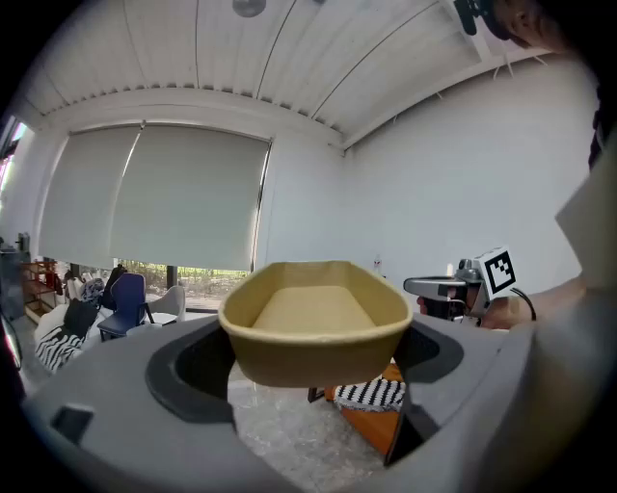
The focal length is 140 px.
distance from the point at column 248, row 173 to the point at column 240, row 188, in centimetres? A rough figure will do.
20cm.
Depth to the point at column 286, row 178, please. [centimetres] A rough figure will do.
153cm.
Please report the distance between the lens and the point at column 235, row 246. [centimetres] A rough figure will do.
146cm.
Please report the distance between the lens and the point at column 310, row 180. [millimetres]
1666mm.
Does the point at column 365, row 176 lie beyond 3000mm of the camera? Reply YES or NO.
NO.
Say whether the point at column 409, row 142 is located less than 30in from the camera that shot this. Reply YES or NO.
NO.
